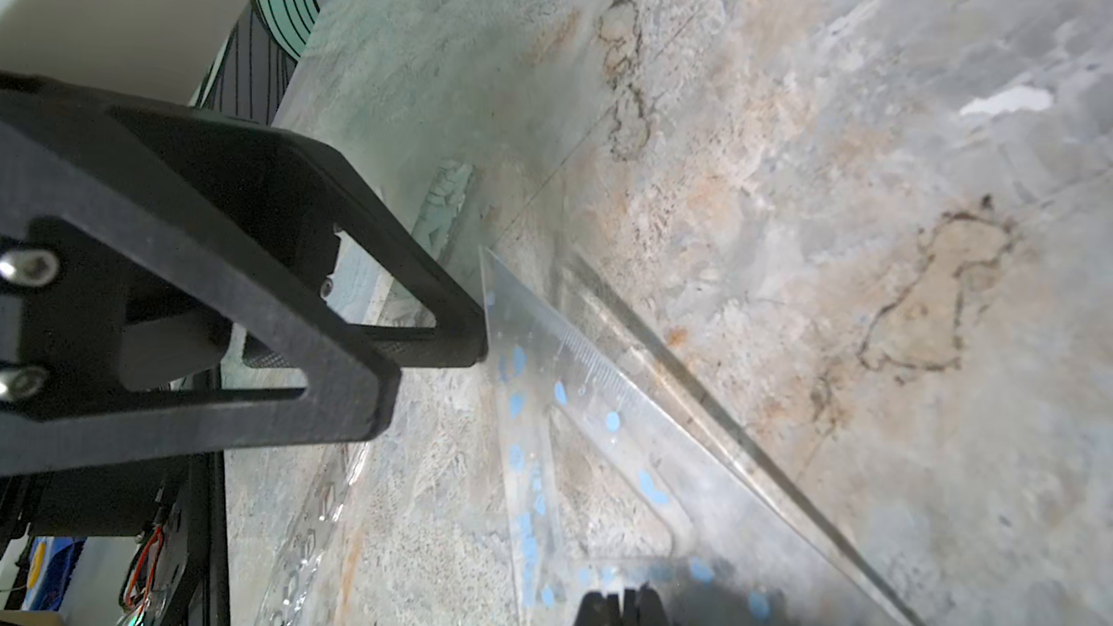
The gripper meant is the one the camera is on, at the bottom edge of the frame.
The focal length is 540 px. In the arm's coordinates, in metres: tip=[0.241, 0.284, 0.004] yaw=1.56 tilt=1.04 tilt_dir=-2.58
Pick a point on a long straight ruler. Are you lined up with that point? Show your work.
Long straight ruler: pixel (299, 570)
Spot straight below the gripper: (635, 615)
Error right in the picture ≈ -0.171 m
Error up in the picture ≈ -0.003 m
Picture right, in the arm's axes = (cos(yaw), sin(yaw)) = (cos(1.56), sin(1.56)) = (0.011, 1.000)
Picture up, in the arm's axes = (-sin(yaw), cos(yaw)) = (-1.000, 0.011)
Move = error right × picture right + error up × picture up = -0.171 × (0.011, 1.000) + (-0.003) × (-1.000, 0.011) = (0.001, -0.171) m
Target = tip + move = (0.241, 0.284) + (0.001, -0.171) = (0.242, 0.113) m
Distance to move = √(0.001² + (-0.171)²) = 0.171 m
Lined up (within 0.02 m)? 0.171 ≥ 0.02, so no
